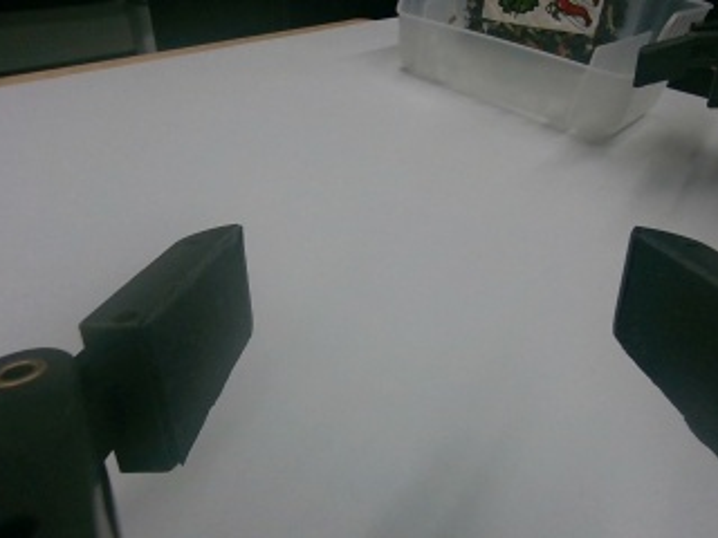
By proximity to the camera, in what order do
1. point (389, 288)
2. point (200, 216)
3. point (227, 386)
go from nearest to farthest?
point (227, 386) → point (389, 288) → point (200, 216)

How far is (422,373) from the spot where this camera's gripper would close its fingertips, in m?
0.09

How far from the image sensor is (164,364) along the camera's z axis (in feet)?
0.23

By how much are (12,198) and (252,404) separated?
0.588ft

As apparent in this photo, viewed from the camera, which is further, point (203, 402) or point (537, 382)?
point (537, 382)

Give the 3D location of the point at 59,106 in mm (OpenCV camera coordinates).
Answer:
(-198, -108, 342)

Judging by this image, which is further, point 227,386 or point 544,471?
point 227,386

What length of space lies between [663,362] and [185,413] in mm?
83

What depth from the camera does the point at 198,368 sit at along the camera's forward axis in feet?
0.26

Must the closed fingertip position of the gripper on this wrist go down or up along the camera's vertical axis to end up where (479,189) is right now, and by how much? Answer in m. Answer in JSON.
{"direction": "up", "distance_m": 0.044}

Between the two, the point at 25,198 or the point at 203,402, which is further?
the point at 25,198

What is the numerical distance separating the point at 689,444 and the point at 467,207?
0.16 metres

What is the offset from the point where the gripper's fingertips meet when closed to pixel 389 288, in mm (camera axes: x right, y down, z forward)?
(-1, 13, 111)

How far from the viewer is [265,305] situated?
0.20 metres

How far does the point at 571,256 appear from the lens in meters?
0.24

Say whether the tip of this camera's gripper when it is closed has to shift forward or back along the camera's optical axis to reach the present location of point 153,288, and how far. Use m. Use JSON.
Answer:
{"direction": "back", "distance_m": 0.032}

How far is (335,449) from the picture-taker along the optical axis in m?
0.15

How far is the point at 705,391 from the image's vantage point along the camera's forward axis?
0.08 meters

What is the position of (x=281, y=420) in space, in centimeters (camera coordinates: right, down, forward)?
(-2.5, 5.0, 16.3)

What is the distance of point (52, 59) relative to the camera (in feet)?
4.96

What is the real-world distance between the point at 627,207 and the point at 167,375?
0.30m

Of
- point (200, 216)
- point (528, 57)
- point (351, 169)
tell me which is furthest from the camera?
point (528, 57)

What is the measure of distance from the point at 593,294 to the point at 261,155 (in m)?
0.21

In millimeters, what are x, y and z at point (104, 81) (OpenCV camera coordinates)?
(-190, -141, 383)

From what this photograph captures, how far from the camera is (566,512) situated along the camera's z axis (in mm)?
141

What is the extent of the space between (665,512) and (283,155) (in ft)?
0.86

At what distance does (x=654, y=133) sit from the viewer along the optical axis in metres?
0.39
